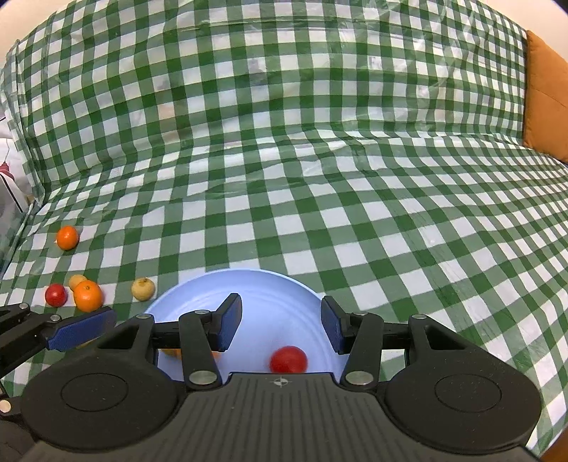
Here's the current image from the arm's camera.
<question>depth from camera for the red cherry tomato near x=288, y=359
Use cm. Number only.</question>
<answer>19.7</answer>
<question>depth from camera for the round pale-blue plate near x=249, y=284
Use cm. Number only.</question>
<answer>26.1</answer>
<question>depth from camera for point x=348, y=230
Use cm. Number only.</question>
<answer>32.9</answer>
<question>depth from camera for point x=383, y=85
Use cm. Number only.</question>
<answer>47.2</answer>
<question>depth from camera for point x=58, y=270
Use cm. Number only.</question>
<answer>28.6</answer>
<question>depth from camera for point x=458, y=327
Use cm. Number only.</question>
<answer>22.5</answer>
